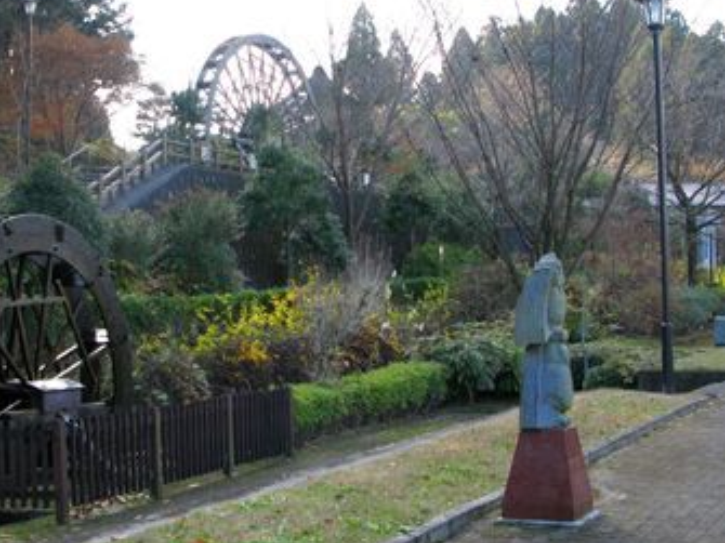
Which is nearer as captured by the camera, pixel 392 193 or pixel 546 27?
pixel 546 27

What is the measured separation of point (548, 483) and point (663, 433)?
18.6ft

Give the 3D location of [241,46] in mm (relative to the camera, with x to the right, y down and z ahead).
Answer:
(-5125, -9518, 52491)

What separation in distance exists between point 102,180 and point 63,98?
10817 mm

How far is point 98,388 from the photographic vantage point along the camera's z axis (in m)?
16.5

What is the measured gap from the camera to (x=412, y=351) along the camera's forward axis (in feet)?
75.4

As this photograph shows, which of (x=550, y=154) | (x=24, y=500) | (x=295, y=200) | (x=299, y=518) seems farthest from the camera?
(x=295, y=200)

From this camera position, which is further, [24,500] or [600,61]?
[600,61]

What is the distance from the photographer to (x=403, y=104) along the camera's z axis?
3852 centimetres

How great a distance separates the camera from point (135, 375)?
17.0 meters

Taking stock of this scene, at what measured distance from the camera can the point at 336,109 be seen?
37.3m

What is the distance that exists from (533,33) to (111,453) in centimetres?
1077

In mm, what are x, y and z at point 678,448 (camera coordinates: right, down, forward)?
(3235, 1818, 13030)

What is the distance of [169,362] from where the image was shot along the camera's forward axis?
17.4 m

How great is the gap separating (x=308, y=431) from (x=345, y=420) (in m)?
1.17

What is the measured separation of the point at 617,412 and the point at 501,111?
20.4ft

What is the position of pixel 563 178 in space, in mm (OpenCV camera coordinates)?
(2967, -1377, 18591)

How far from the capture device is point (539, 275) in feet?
29.5

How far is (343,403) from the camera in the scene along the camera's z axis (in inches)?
723

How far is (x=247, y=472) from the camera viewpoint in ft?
49.7

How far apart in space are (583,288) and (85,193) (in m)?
10.8

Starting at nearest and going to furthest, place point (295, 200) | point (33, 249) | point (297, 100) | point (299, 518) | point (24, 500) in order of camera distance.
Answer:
point (299, 518) → point (24, 500) → point (33, 249) → point (295, 200) → point (297, 100)

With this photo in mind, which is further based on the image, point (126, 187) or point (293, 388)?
point (126, 187)
